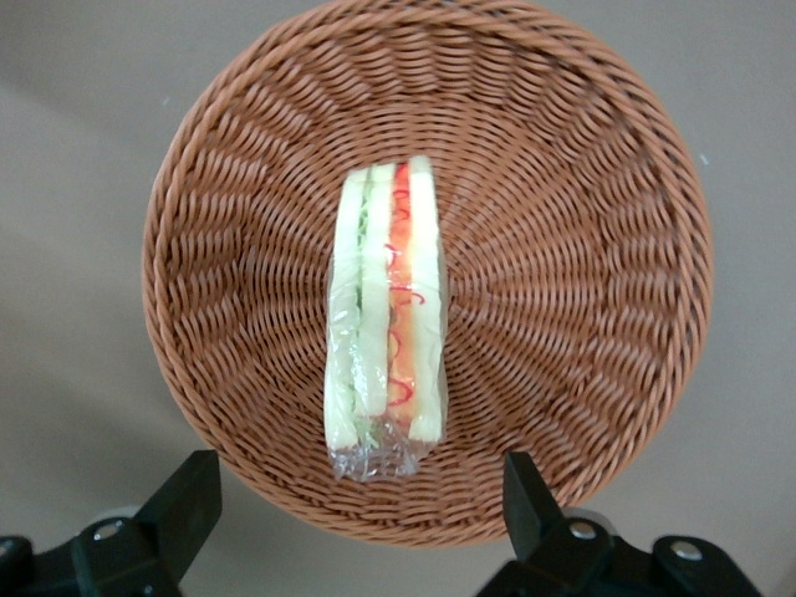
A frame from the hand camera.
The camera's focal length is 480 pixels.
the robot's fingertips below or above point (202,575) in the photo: above
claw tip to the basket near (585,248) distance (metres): 0.187
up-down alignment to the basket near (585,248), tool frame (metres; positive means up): 0.065
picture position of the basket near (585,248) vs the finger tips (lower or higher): higher
